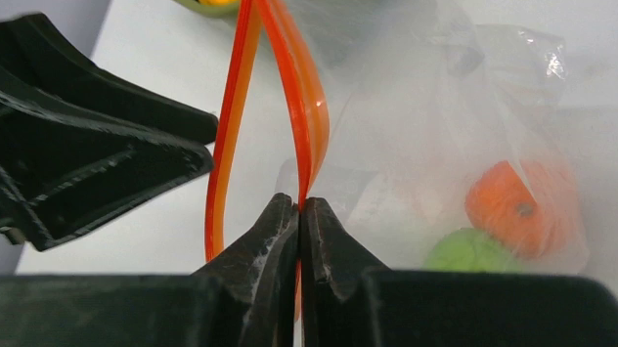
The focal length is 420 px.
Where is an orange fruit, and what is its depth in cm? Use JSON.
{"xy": [527, 218], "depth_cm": 32.1}
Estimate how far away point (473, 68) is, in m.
0.381
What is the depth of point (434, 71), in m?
0.391
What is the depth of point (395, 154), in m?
0.385
